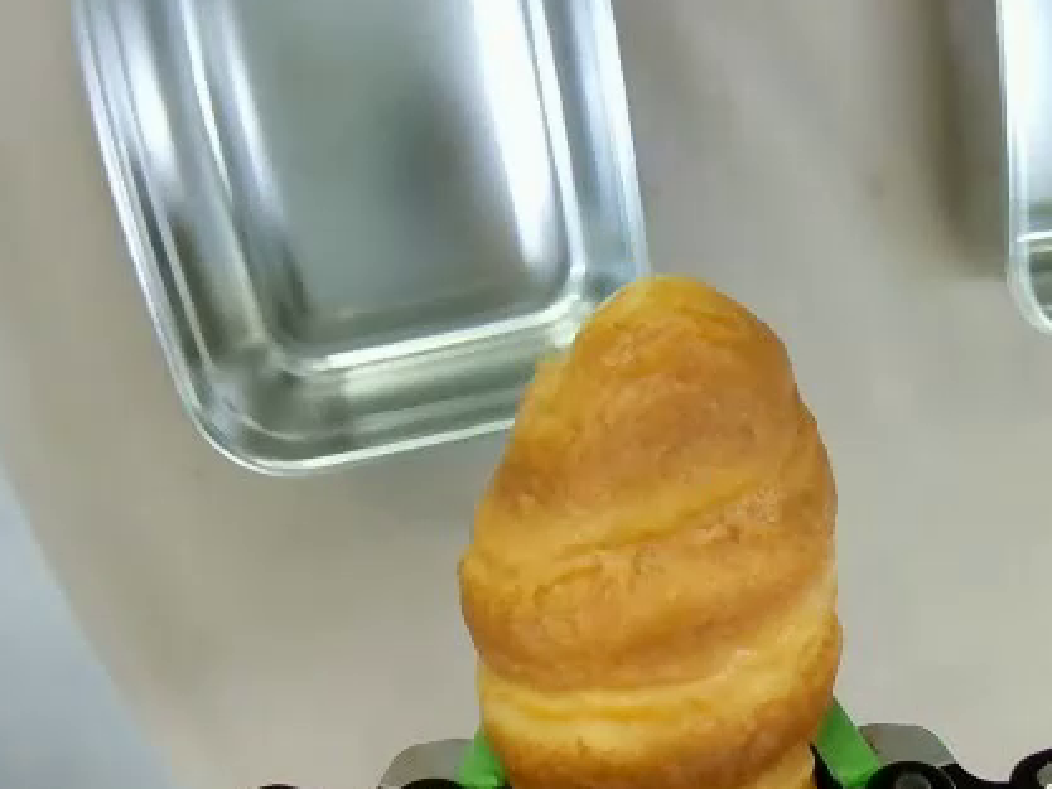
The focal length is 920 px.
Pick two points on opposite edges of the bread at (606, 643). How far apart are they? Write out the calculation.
Real size: about 4.4 cm
Edges: (477, 648), (838, 635)
Size in the image = sqrt((838 - 477)^2 + (648 - 635)^2) = 361 px
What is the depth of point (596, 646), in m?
0.099
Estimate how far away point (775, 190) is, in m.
0.282
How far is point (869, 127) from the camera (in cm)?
27.6
